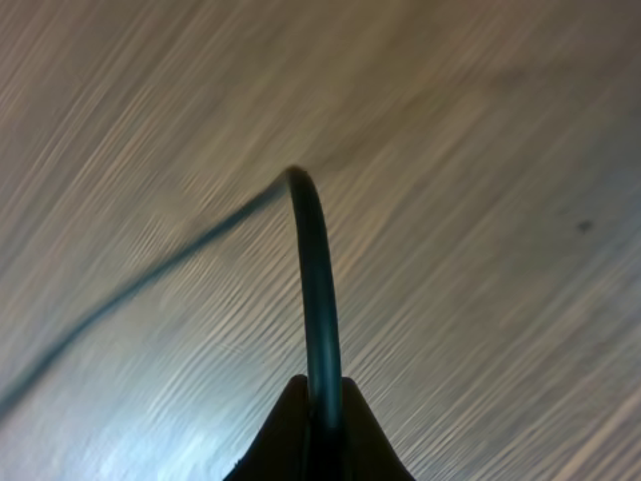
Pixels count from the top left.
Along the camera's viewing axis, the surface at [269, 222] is 207 mm out.
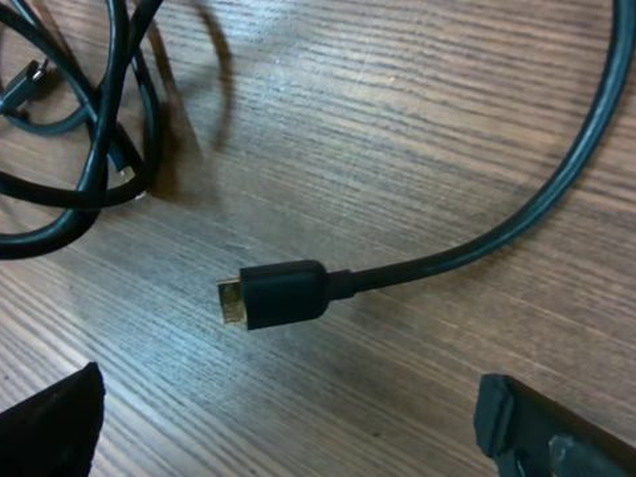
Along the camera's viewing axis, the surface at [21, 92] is 184 mm out.
